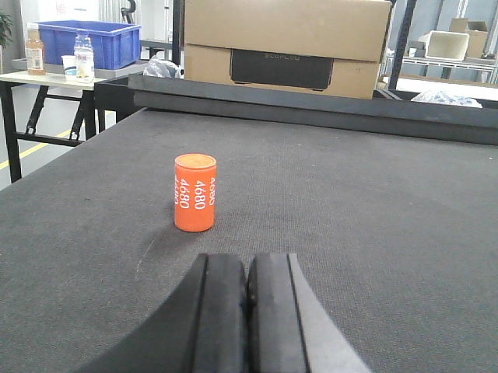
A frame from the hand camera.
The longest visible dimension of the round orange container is 9 cm.
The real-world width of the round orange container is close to 4 cm.
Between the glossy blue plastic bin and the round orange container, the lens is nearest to the round orange container.
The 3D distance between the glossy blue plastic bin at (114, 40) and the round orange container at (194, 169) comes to 135 cm.
